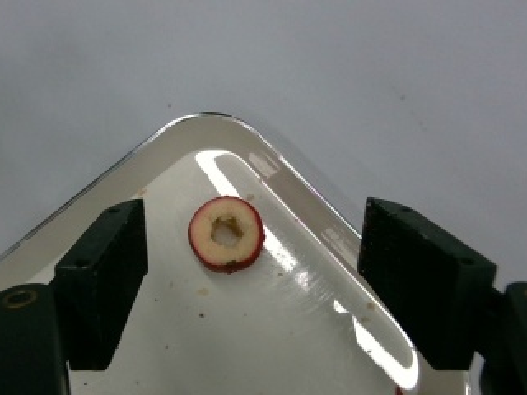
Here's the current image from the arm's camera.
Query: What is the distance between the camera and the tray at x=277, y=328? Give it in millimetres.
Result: 140 millimetres
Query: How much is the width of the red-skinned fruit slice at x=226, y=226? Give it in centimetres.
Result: 2.8 centimetres
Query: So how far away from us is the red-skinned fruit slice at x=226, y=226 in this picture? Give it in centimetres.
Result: 14.1 centimetres
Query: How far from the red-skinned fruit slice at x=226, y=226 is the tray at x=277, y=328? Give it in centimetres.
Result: 4.5 centimetres
